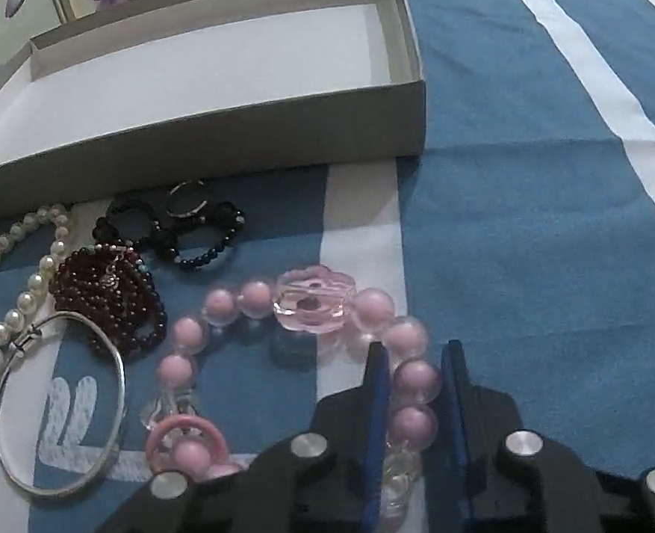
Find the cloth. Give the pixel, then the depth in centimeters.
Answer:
(567, 208), 15.2 centimeters

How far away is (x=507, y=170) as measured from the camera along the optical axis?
0.169 m

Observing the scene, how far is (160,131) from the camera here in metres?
0.165

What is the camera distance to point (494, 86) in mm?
207

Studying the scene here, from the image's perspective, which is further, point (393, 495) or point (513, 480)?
point (393, 495)

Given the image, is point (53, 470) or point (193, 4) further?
point (193, 4)

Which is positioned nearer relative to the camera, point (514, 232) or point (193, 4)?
point (514, 232)

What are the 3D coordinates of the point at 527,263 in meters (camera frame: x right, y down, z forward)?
(0.066, -0.001, 0.142)

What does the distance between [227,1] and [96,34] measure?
4.71 inches

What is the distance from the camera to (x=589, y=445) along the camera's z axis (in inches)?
4.04

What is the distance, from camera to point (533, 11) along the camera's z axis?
261 millimetres

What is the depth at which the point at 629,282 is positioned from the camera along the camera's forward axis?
12.9 cm

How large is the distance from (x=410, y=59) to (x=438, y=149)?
0.147 ft

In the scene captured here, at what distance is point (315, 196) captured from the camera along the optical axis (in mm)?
176

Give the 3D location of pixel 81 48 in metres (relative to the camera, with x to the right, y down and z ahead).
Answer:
(-0.218, -0.176, 0.318)

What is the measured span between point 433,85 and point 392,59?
3.0cm

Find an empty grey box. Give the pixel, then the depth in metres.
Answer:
[193,140], 0.170 metres

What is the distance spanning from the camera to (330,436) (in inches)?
3.14

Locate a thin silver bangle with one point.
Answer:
[59, 406]

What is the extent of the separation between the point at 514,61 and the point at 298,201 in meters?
0.149
